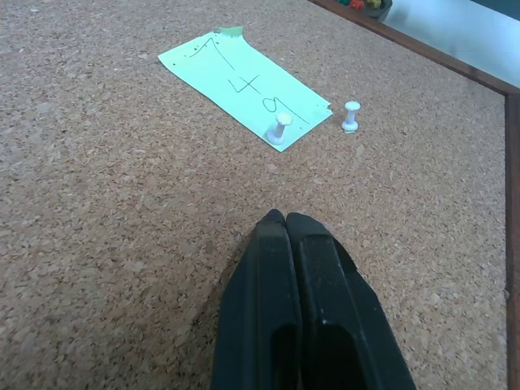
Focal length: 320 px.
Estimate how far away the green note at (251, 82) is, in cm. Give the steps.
Actual size ≈ 7.4 cm
Endpoints: (192, 39), (312, 128)
Apparent size = √((312 − 192)² + (128 − 39)²) = 149 px
Distance = focal length × actual size / apparent size = 320 × 7.4 / 149 = 15.9 cm
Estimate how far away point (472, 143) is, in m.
0.172
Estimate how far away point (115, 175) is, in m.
0.106
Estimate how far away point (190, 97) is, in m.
0.139
